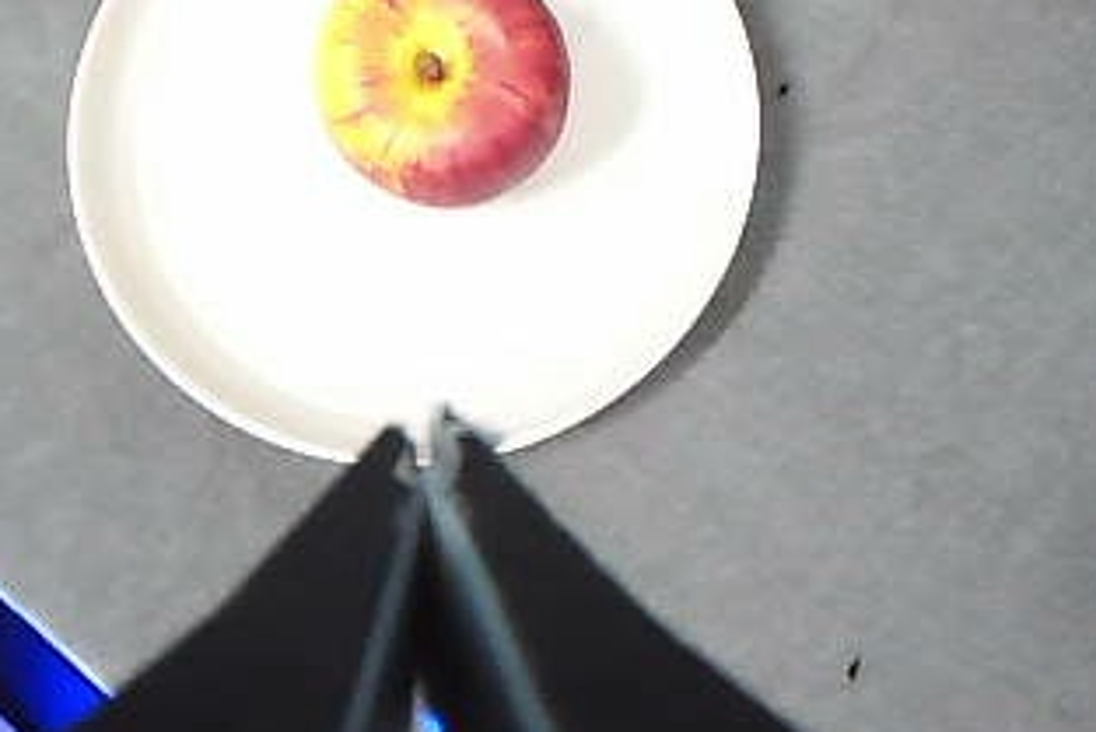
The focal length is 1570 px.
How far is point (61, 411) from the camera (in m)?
0.460
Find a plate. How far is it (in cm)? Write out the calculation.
Pixel: (327, 309)
Edge pixels: (67, 151), (759, 108)
Span in the image = √((759 - 67)² + (151 - 108)²) = 693 px
Actual span ≈ 20.1 cm
Distance from the camera = focal length · actual span / span in the image = 1570 · 20.1 / 693 = 45.5 cm
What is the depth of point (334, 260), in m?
0.459
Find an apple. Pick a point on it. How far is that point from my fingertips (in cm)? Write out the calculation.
Where the fingertips would meet: pixel (442, 461), depth ≈ 13.4 cm
Apple: pixel (442, 75), depth ≈ 42.2 cm
Forward = object depth - fingertip depth = 42.2 - 13.4 = 28.8 cm
Right of the fingertips ≈ 0.0 cm
Down from the fingertips ≈ -4.8 cm
Total distance = √(forward² + right² + down²) = √(28.8² + 0.0² + (-4.8)²) = 29.2 cm
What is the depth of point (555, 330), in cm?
44.6
